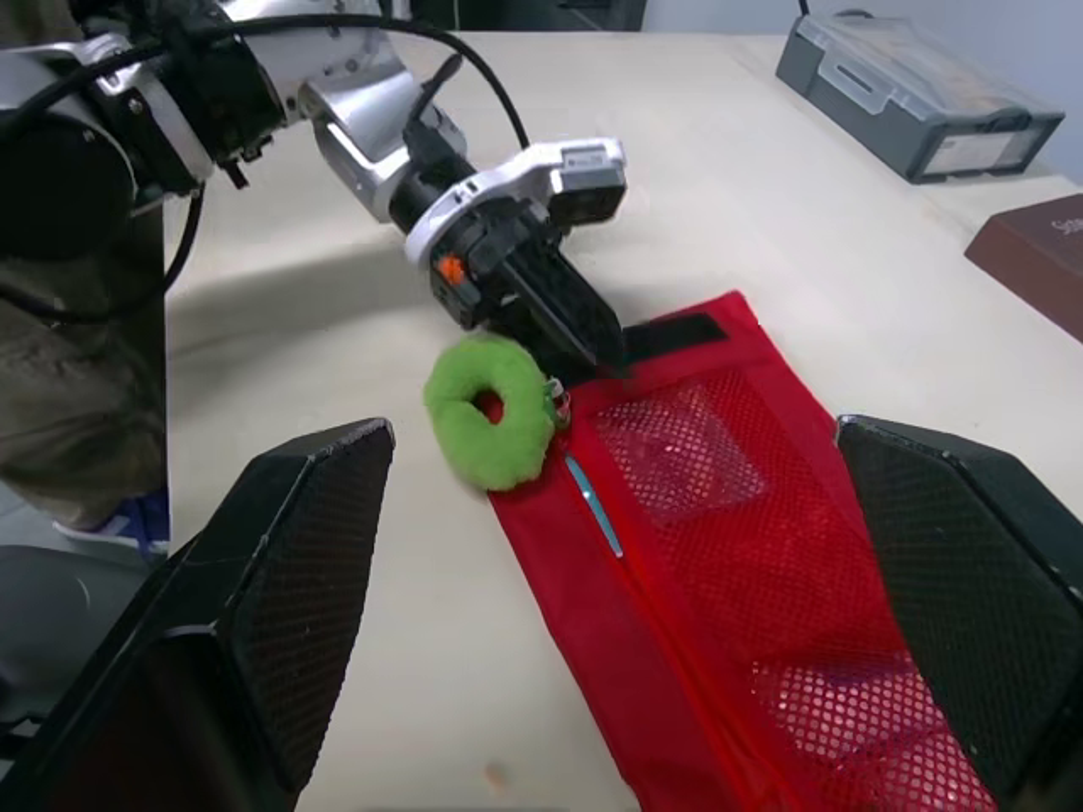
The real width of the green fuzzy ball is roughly 5.4 centimetres.
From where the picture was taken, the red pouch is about 26.4 centimetres away.
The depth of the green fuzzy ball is 29.6 centimetres.
